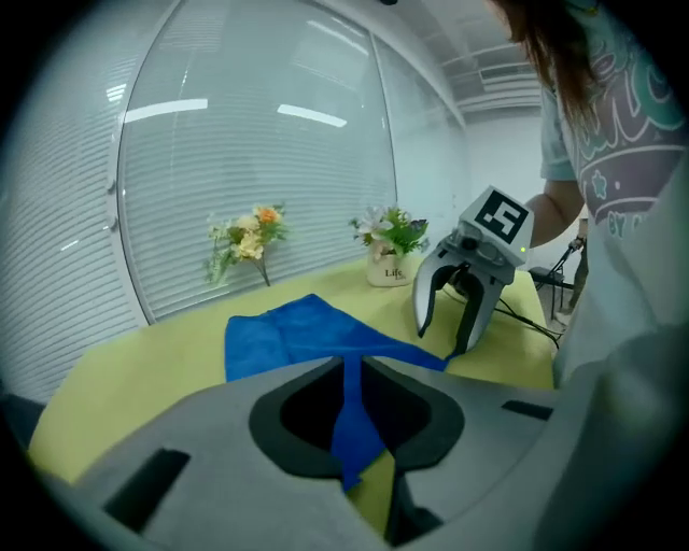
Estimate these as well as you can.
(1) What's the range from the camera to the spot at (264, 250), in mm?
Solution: 441mm
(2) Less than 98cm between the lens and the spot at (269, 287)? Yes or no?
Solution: yes
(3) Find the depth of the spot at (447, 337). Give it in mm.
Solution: 194mm
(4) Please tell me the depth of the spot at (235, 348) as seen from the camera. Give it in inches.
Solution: 7.4in
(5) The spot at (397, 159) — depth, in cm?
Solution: 75.5cm
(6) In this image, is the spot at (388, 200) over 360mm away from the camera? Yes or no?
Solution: yes
